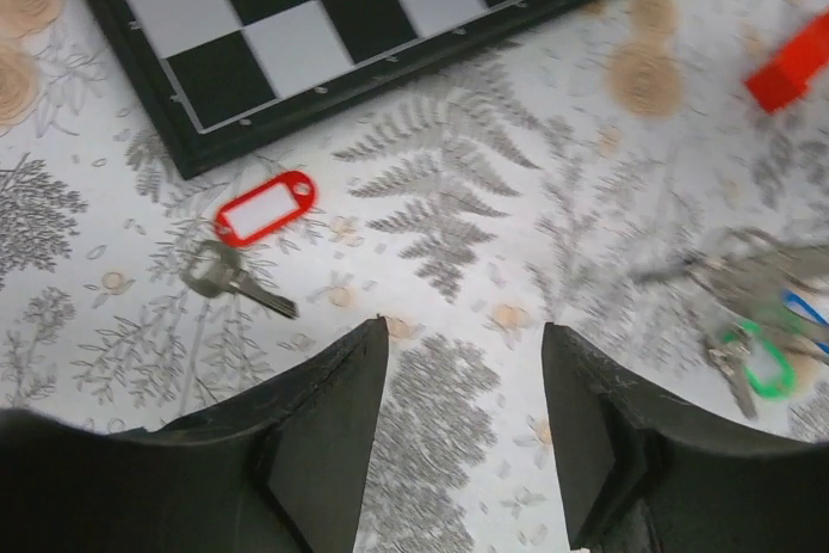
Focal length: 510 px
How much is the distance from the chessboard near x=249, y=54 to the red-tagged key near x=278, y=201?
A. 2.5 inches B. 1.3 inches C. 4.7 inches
A. 2.5 inches
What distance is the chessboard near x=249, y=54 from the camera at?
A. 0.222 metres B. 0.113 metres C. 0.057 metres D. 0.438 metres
A. 0.222 metres
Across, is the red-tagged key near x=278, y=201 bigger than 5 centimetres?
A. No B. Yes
A. No
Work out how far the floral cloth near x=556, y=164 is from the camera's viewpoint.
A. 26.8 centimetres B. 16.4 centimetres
A. 26.8 centimetres
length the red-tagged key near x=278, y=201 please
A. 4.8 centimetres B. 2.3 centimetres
A. 4.8 centimetres
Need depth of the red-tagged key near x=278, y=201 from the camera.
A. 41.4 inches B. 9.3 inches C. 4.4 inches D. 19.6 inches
B. 9.3 inches
